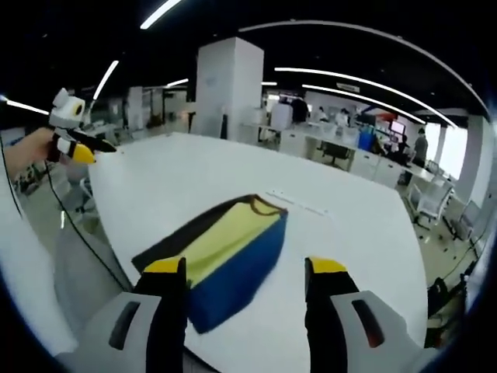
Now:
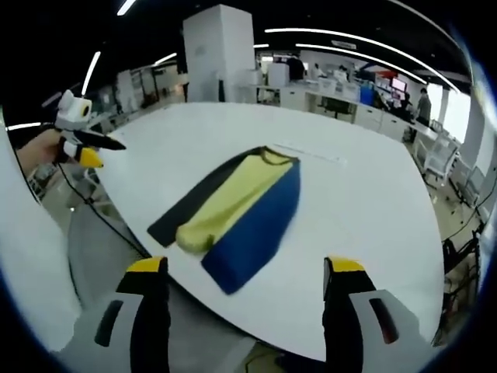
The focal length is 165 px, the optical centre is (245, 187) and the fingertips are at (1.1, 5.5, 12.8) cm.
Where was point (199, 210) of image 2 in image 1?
[182, 252]
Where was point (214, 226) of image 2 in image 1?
[194, 270]
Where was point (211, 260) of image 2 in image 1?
[187, 302]
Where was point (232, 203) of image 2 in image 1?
[214, 251]
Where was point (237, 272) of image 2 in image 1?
[211, 314]
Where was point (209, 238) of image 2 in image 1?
[187, 282]
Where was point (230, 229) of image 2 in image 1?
[208, 276]
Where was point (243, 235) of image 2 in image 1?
[221, 283]
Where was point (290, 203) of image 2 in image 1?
[271, 256]
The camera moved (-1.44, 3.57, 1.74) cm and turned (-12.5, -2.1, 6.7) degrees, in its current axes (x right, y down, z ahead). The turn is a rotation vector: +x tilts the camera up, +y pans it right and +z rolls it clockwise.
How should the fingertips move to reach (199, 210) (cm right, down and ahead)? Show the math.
Match in image 1: (182, 252)
Lens distortion: too large to triangulate
Depth ≈ 36.1 cm
Right of the camera ≈ -10.5 cm
Down from the camera ≈ 5.2 cm
Offset = (right, down, depth) - fingertips = (-10.5, 5.2, 36.1) - (1.1, 5.5, 12.8) = (-11.6, -0.3, 23.3) cm
Would closing now pinch that exact spot? no
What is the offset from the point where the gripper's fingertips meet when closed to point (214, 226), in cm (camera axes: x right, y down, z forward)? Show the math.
Match in image 1: (194, 270)
Lens distortion: too large to triangulate
Depth ≈ 32.2 cm
Right of the camera ≈ -6.2 cm
Down from the camera ≈ 7.9 cm
Offset = (right, down, depth) - fingertips = (-6.2, 7.9, 32.2) - (1.1, 5.5, 12.8) = (-7.3, 2.4, 19.4) cm
Would closing now pinch that exact spot? no
